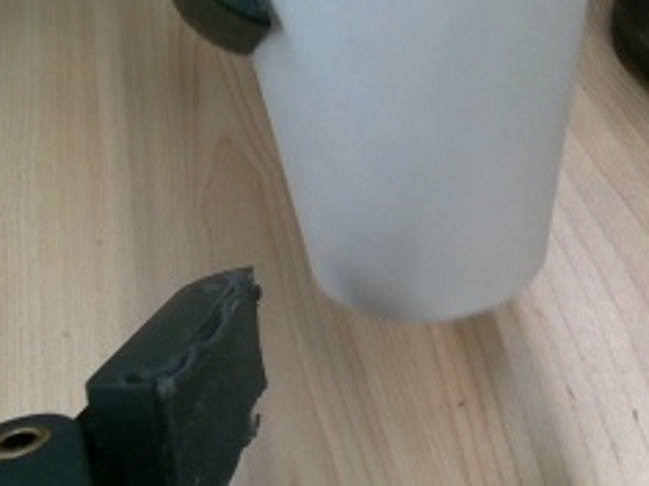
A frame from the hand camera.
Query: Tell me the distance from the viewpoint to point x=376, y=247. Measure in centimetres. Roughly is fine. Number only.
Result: 12
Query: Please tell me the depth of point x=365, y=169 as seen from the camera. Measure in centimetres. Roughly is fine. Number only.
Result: 11
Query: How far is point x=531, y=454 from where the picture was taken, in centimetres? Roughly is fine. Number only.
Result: 15
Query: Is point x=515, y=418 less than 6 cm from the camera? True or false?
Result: False.
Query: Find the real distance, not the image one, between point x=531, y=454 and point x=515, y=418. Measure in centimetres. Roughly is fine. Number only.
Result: 1
